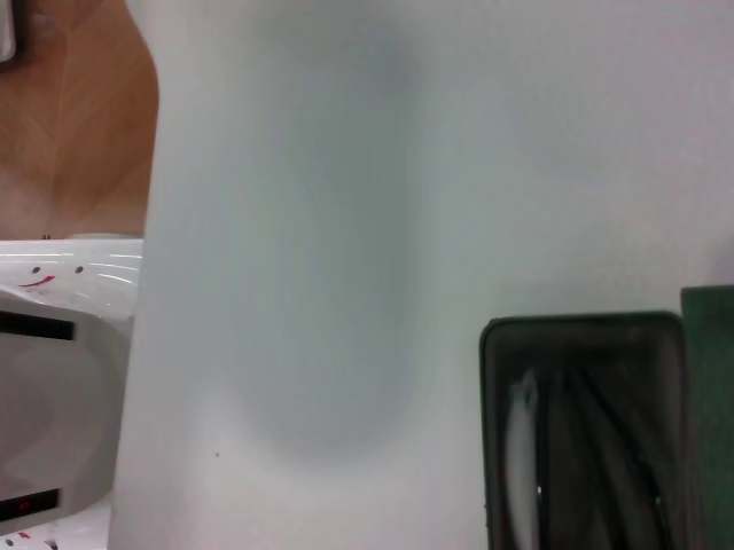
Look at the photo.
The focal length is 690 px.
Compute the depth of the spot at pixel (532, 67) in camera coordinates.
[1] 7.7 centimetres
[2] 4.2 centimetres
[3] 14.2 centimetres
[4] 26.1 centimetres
4
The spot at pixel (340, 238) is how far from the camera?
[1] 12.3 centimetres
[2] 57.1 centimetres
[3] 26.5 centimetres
3
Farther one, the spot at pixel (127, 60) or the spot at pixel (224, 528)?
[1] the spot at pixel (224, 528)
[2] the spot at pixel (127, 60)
2
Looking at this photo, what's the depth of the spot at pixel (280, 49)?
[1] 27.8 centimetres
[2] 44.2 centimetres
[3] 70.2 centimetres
1
